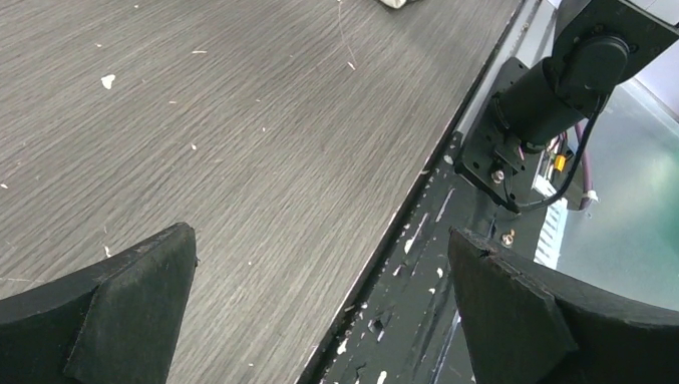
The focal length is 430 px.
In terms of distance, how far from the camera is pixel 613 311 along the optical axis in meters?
0.07

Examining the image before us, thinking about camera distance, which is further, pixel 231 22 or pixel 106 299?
pixel 231 22

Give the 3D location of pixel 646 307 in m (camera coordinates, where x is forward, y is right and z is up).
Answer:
(0.083, 0.058, -0.022)

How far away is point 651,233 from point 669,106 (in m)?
0.27

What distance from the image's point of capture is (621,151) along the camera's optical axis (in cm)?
49.9

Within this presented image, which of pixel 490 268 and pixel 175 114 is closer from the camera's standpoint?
pixel 490 268

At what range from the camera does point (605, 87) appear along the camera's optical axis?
0.31m

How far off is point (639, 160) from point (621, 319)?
1.770 feet

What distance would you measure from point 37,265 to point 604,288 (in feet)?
1.33

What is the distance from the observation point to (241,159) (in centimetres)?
26.8

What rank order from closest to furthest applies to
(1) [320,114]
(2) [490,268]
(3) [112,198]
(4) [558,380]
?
(4) [558,380], (2) [490,268], (3) [112,198], (1) [320,114]

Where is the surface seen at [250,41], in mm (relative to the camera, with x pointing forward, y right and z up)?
(315, -66, 111)

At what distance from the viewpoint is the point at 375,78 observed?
14.25 inches

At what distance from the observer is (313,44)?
1.135 ft

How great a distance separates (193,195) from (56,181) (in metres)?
0.07

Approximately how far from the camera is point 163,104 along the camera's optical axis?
0.26m

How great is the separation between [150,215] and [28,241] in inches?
2.17

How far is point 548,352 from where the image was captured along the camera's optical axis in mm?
84

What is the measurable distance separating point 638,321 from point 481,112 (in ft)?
1.15

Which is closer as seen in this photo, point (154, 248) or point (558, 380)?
point (558, 380)

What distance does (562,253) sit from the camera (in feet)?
1.21

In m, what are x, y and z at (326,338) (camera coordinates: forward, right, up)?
(0.242, -0.007, -0.081)

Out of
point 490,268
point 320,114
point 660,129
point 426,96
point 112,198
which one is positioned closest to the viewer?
point 490,268
